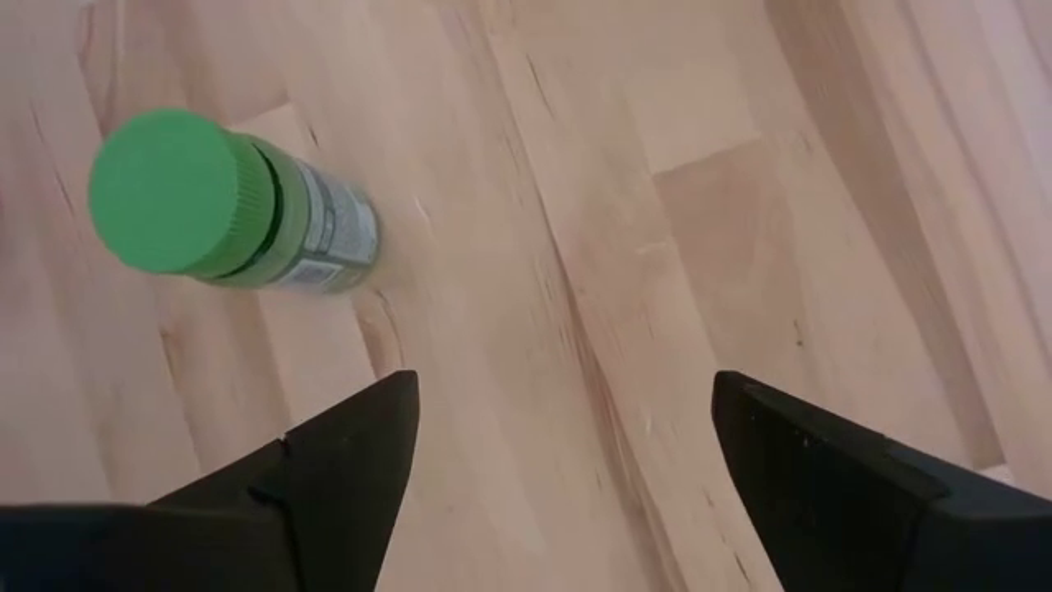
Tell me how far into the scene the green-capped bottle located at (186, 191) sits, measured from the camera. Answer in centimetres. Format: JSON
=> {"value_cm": 13.4}
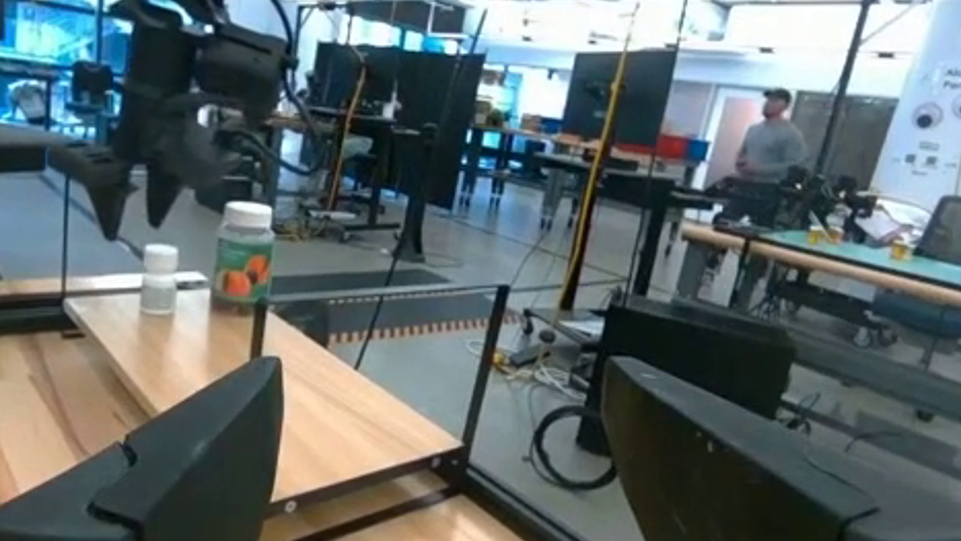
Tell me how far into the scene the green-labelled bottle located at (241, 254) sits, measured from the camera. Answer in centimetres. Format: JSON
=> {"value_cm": 70.8}
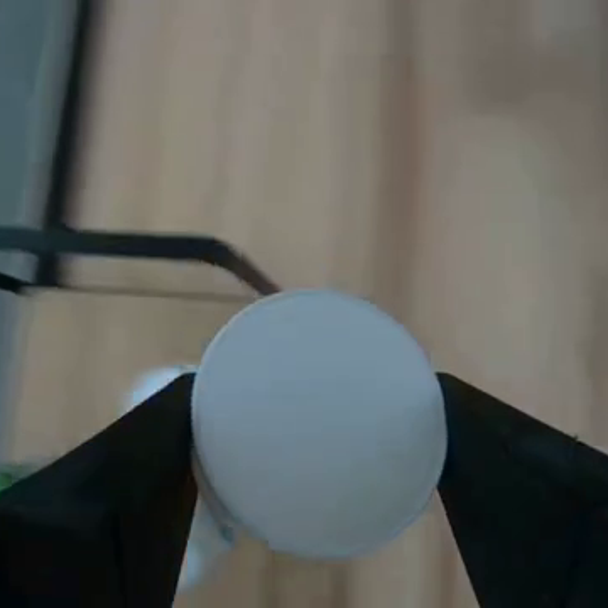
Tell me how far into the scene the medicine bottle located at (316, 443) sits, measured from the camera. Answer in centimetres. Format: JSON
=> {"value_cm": 8.8}
